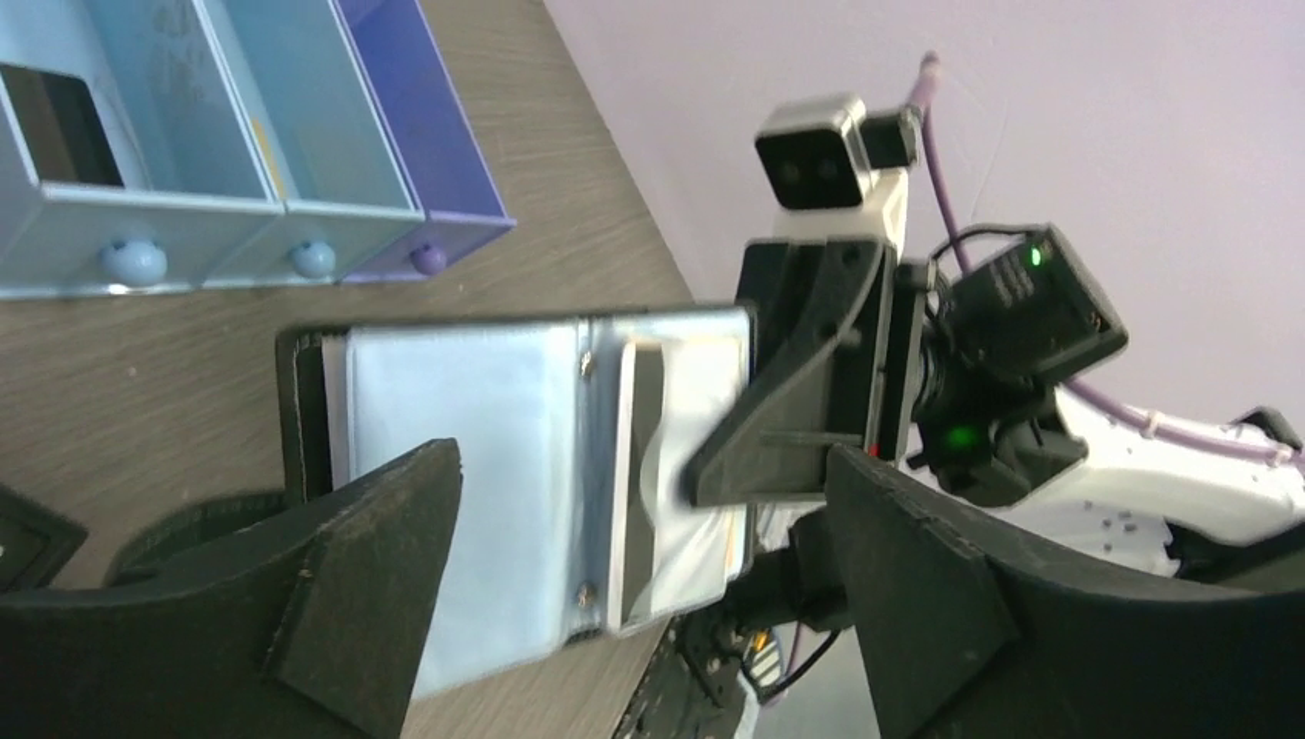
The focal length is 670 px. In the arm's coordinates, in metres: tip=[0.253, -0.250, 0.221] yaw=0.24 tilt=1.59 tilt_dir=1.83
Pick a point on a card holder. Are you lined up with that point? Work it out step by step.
Card holder: at (505, 384)
Going straight down, the gripper lands at: (482, 521)
Error right in the image: about -0.015 m (measured in the arm's xy plane; from this camera angle, the point appears right of the landing spot)
Error up in the image: about 0.027 m
Image right, in the arm's axes = (cos(yaw), sin(yaw)) = (cos(0.24), sin(0.24)) = (0.971, 0.238)
Image up, in the arm's axes = (-sin(yaw), cos(yaw)) = (-0.238, 0.971)
Move = error right * image right + error up * image up = -0.015 * (0.971, 0.238) + 0.027 * (-0.238, 0.971) = (-0.021, 0.023) m
New position = tip + move = (0.253, -0.250) + (-0.021, 0.023) = (0.232, -0.227) m
Distance to move = sqrt((-0.021)^2 + 0.023^2) = 0.031 m
Lined up (within 0.02 m)? 0.031 >= 0.02, so no
